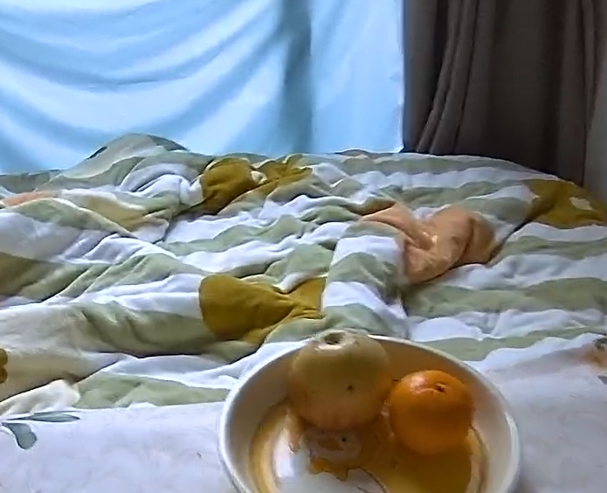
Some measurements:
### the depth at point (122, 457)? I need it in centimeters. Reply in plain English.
The z-distance from the camera to point (122, 457) is 41.7 centimeters.

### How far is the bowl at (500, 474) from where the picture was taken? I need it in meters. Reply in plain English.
In this image, the depth of the bowl at (500, 474) is roughly 0.374 meters.

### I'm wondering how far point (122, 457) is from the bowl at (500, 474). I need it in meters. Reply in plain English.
The bowl at (500, 474) and point (122, 457) sit about 0.252 meters from each other.

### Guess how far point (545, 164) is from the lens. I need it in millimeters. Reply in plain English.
The z-distance from the camera to point (545, 164) is 1560 millimeters.

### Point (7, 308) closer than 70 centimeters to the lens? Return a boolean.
False

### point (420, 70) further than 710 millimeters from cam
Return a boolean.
True

